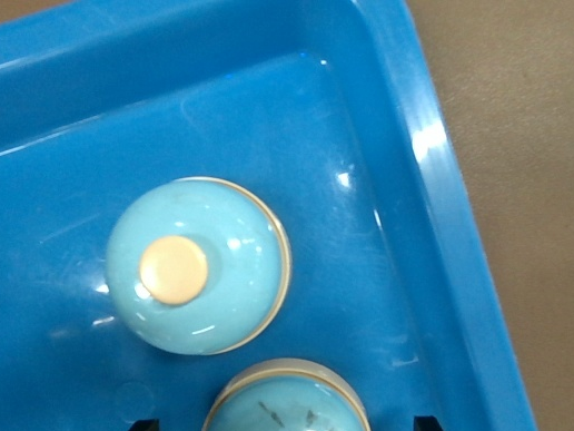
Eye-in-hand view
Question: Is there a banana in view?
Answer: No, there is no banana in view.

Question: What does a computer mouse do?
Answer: A computer mouse moves the pointer on the screen and lets you click on things.

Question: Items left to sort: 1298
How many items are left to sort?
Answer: 1298 items

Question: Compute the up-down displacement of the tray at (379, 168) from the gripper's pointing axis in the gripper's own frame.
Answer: 97 mm up

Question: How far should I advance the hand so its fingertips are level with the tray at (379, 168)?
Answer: about 5 mm

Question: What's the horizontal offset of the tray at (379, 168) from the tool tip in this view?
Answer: 35 mm to the right

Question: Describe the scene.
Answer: A shiny blue tray sits on a brown surface. Inside it are a round, light-blue lid with a cream knob and another light-blue round item with dark markings, cut off by the bottom edge. Two small dark tips, probably the gripper's, show at the bottom of the photo.

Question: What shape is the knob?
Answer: The knob looks round.

